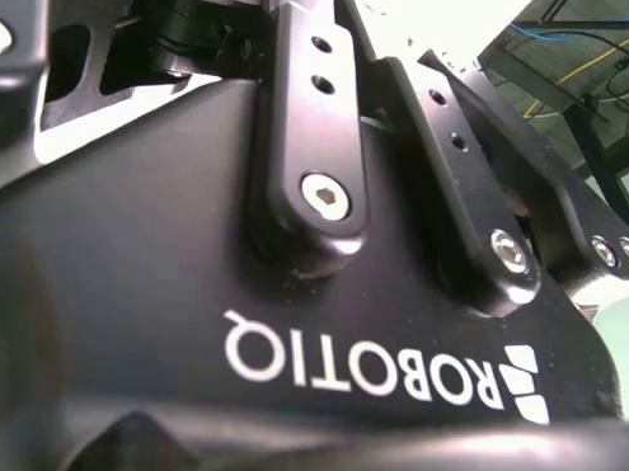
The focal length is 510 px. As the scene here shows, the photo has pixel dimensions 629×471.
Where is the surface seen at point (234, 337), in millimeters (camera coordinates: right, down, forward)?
(-10, 13, 64)

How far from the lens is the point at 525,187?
0.411 feet

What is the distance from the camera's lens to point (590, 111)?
1478 millimetres

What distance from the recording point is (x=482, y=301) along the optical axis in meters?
0.09

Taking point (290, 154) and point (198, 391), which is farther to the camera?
point (290, 154)

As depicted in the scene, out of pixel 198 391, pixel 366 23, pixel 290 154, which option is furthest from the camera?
pixel 366 23

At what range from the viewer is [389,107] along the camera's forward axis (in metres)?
0.12

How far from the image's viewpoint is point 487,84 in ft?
0.46

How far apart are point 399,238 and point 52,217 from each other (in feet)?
0.18

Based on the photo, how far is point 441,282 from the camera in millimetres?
89

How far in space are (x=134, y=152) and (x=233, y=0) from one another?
0.197 feet

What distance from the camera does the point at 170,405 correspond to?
5.6 centimetres

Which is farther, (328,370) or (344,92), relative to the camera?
(344,92)

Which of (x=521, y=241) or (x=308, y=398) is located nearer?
(x=308, y=398)

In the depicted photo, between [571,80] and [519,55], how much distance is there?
205 mm

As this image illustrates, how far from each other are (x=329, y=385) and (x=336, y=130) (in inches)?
1.75

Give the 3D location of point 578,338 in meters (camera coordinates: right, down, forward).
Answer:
(0.050, 0.020, 0.097)

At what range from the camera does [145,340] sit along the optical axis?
0.193 ft

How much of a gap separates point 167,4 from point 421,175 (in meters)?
0.07

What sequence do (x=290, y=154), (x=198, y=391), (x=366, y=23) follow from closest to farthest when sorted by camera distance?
(x=198, y=391), (x=290, y=154), (x=366, y=23)

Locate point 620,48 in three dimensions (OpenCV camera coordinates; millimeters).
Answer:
(785, -480, 1307)

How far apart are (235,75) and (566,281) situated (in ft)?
0.30

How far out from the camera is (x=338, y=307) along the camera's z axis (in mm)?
75
